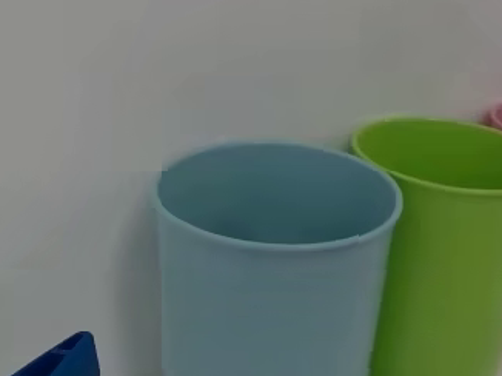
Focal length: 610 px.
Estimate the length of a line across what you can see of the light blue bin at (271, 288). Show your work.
True span ≈ 14.2 cm
Edge pixels: (163, 328), (374, 328)
Apparent span = 374 - 163 = 211 px
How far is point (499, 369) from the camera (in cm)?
59.3
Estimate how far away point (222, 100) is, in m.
0.46
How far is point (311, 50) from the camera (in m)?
0.48
